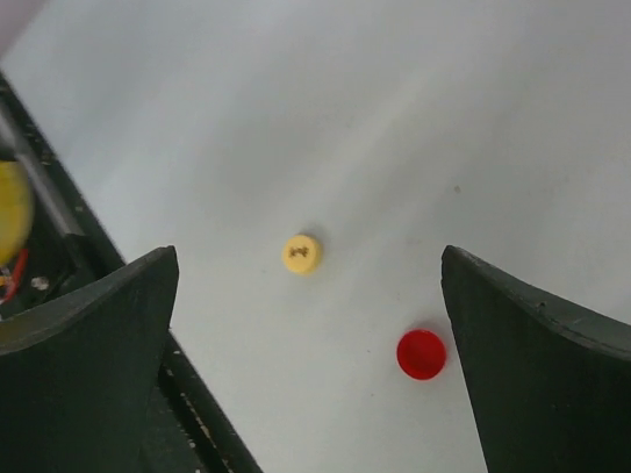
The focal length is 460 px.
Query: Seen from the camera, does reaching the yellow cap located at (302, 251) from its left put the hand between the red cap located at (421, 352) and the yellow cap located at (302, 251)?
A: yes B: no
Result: B
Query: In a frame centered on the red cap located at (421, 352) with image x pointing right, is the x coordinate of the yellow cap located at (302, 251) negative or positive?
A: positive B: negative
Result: B
